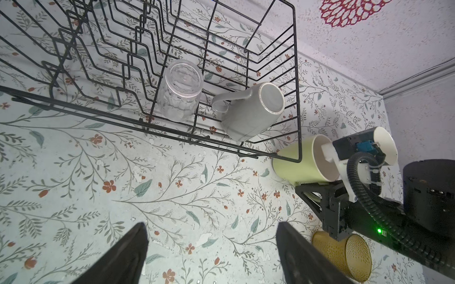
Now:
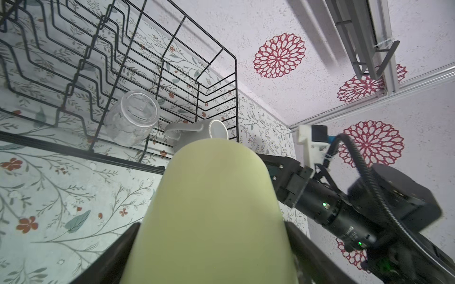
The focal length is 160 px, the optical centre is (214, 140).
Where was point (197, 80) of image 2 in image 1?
[246, 48]
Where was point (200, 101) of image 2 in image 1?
[250, 71]
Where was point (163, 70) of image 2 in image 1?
[209, 43]
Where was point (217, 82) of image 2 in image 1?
[270, 44]
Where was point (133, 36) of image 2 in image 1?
[178, 14]
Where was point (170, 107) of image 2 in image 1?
[217, 81]
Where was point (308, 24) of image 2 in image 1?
out of view
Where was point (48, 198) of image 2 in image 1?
[121, 167]
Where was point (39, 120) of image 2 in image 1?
[111, 102]
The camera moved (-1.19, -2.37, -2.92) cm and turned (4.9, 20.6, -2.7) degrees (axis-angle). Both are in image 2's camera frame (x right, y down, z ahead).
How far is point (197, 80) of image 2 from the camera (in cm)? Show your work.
Same point in image 1: (246, 48)
Lens distortion: small, but non-square pixels can throw off triangulation
Depth: about 49.4 cm
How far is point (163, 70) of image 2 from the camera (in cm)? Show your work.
Same point in image 1: (209, 43)
Lens distortion: small, but non-square pixels can throw off triangulation
Depth: about 41.8 cm
